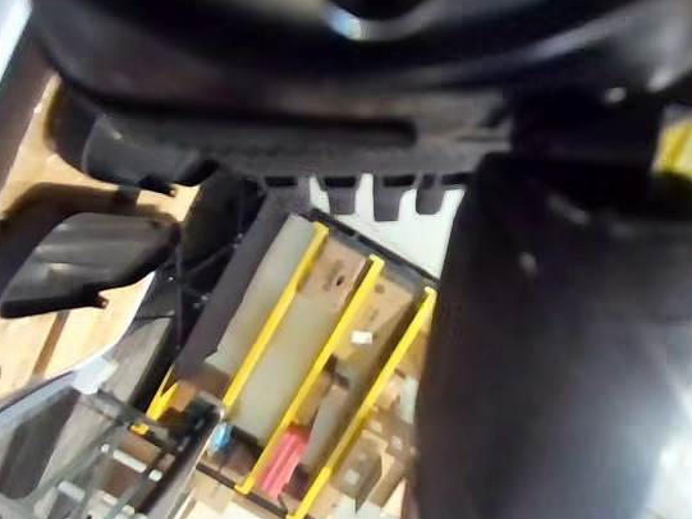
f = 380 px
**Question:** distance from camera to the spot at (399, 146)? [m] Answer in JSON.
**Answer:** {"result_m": 0.061}

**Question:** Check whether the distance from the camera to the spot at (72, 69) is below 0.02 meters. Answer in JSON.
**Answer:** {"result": false}

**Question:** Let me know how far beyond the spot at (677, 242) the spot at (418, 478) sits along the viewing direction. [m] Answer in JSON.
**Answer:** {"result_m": 0.026}

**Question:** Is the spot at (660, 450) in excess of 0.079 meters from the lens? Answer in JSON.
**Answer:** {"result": false}

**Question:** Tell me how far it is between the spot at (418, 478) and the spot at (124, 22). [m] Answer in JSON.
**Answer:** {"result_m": 0.079}

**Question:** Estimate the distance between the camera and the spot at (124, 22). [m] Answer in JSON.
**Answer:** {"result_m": 0.044}

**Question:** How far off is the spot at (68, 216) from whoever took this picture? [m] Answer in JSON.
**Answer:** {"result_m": 0.422}

